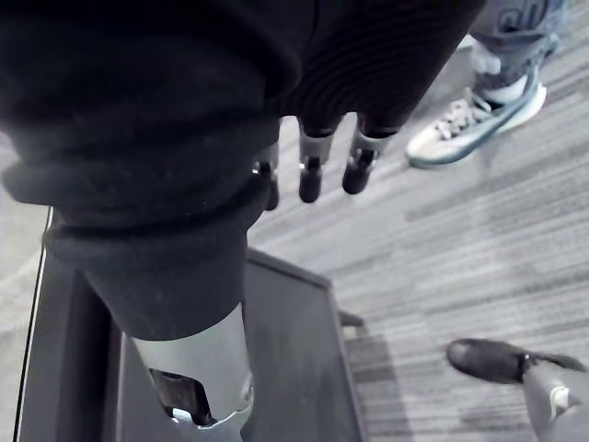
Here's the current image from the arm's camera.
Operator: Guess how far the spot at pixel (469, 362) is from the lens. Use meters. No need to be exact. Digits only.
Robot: 0.54
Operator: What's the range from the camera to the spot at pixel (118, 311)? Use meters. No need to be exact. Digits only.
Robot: 0.07
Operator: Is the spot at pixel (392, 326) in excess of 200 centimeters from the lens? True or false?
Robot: false
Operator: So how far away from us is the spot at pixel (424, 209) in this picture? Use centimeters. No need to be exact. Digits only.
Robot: 67
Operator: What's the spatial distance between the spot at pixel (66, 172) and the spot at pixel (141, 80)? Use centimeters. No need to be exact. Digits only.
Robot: 2
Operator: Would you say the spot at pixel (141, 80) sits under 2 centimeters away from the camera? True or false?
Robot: false
